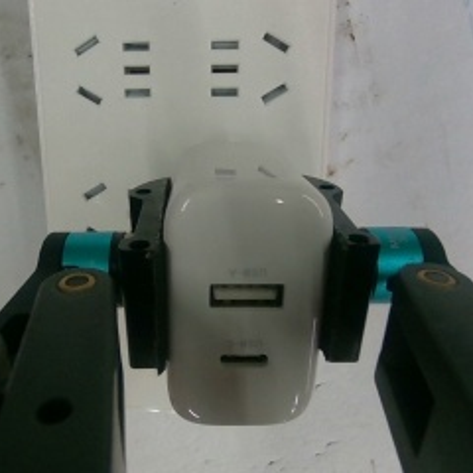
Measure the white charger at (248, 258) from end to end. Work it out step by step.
Physical span ≈ 6.4 cm
Opposite edges: (248, 146), (248, 424)
Span in the image = 424 - 146 = 278 px
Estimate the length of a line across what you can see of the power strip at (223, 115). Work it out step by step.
Physical span ≈ 8.4 cm
Opposite edges: (40, 115), (328, 115)
Span in the image = 328 - 40 = 288 px
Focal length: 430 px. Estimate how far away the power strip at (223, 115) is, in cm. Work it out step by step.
Depth = focal length * physical span / span in the image = 430 * 8.4 / 288 = 12.5 cm
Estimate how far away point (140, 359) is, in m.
0.090
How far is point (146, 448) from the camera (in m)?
0.187
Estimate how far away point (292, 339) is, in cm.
9.1
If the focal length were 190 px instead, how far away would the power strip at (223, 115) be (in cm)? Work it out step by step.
Depth = focal length * physical span / span in the image = 190 * 8.4 / 288 = 5.5 cm
